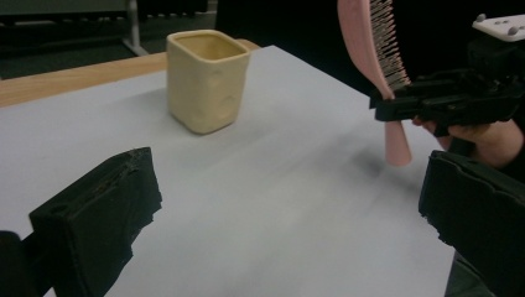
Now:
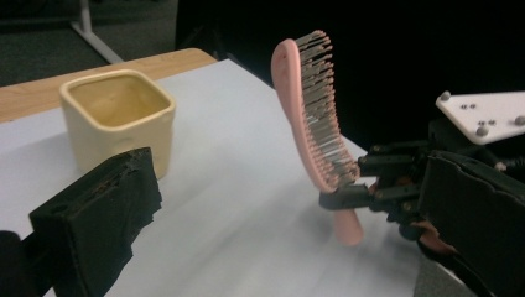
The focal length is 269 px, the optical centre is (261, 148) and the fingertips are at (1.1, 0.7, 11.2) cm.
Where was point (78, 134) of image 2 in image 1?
[177, 78]
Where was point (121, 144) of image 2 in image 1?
[214, 76]
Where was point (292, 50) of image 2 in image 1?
out of view
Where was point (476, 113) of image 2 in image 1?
[508, 24]
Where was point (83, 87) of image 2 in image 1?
[182, 39]
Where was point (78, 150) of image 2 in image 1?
[173, 94]
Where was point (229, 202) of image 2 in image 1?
[289, 143]
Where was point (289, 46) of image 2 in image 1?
out of view
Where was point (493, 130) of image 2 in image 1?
[522, 31]
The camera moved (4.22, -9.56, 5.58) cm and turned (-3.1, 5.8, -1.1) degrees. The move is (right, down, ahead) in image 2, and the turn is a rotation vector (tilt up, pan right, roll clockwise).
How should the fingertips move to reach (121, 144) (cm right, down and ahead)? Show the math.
Same point in image 1: (214, 76)
Lens distortion: small
Corrected for the turn = (214, 76) rotated by (3.1, -5.8, 1.1) degrees = (186, 57)
Shift in y = 57 - 144 = -87 px
Pixels from centre = 57 - 148 = -91 px
Depth = (focal length * move down - pixels from centre * move ahead) / shift = (269 * (-9.56) - (-91) * 5.58) / (-87) = (-2571.64 - (-507.78)) / (-87) = -2063.86 / (-87) = 23.7 cm
Right of the camera = (x - centre x) * depth / focal length = (121 - 261) * 23.7 / 269 = -12.3 cm
Down from the camera = (y - centre y) * depth / focal length = (144 - 148) * 23.7 / 269 = -0.4 cm
From the fingertips = (right, down, depth) - fingertips = (-12.3, -0.4, 23.7) - (1.1, 0.7, 11.2) = (-13.4, -1.1, 12.5) cm
Between the fingers? no
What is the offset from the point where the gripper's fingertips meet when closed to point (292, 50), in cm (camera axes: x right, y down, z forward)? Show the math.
Same point in image 1: out of view, so can't triangulate
Estimated depth ≈ 16.3 cm
Right of the camera = (x - centre x) * depth / focal length = (292 - 261) * 16.3 / 269 = 1.9 cm
Down from the camera = (y - centre y) * depth / focal length = (50 - 148) * 16.3 / 269 = -5.9 cm
From the fingertips = (right, down, depth) - fingertips = (1.9, -5.9, 16.3) - (1.1, 0.7, 11.2) = (0.8, -6.6, 5.1) cm
Between the fingers? no
